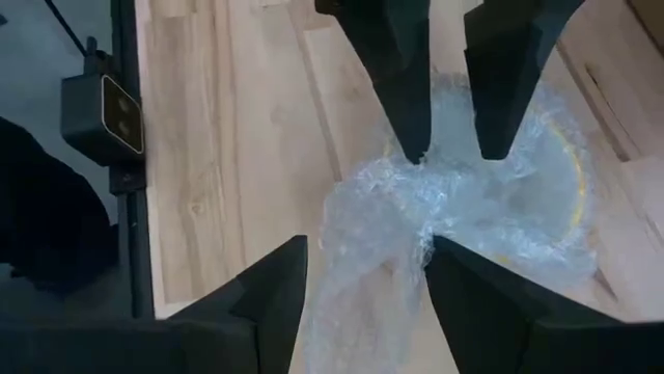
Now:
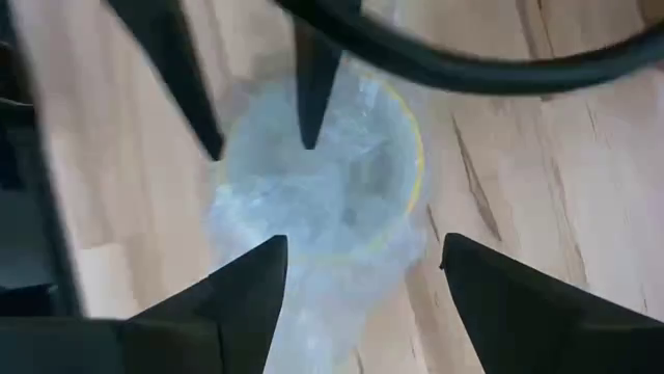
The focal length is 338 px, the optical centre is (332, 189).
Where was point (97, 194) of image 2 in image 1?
[189, 241]
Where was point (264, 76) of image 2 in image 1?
[361, 134]
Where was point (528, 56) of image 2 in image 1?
[597, 124]
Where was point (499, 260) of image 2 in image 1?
on the gripper
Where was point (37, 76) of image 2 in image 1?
[149, 128]
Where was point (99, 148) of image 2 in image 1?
[197, 194]
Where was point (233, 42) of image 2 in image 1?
[333, 105]
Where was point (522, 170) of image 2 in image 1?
[618, 225]
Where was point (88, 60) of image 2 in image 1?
[198, 116]
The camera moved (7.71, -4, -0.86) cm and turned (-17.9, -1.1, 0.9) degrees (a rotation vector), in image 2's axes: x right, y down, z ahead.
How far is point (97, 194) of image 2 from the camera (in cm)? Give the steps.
Match in image 1: (189, 241)
Lens distortion: small
Corrected for the turn = (189, 241) rotated by (17.9, 1.1, -0.9) degrees = (197, 137)
Parallax in x = 197 - 97 = 100 px
Pixels from centre = 197 - 332 = -135 px
Depth = (focal length · move right - pixels from centre · move ahead) / parallax = (338 · 7.71 - (-135) · (-0.86)) / 100 = (2605.98 - 116.1) / 100 = 2489.88 / 100 = 24.9 cm
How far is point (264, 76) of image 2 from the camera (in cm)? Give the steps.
Match in image 1: (361, 134)
Lens distortion: small
Corrected for the turn = (361, 134) rotated by (17.9, 1.1, -0.9) degrees = (369, 15)
Parallax in x = 369 - 264 = 105 px
Pixels from centre = 369 - 332 = 37 px
Depth = (focal length · move right - pixels from centre · move ahead) / parallax = (338 · 7.71 - 37 · (-0.86)) / 105 = (2605.98 - (-31.82)) / 105 = 2637.8 / 105 = 25.1 cm
